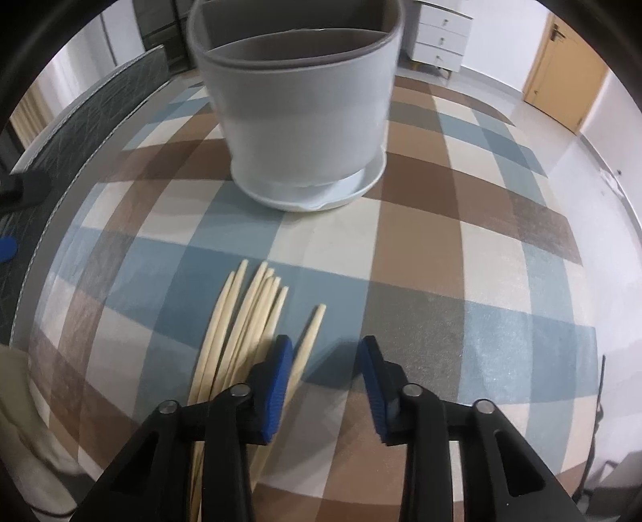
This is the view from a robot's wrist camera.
In this photo, of the spot at pixel 233,408 and the spot at pixel 155,343, the more distant one is the spot at pixel 155,343.
The spot at pixel 342,294 lies at roughly 5.6 inches from the camera.
In this photo, of the spot at pixel 179,145 and the spot at pixel 405,283, the more distant one is the spot at pixel 179,145.
From where the picture was taken, the spot at pixel 249,305 is about 5.3 inches away.
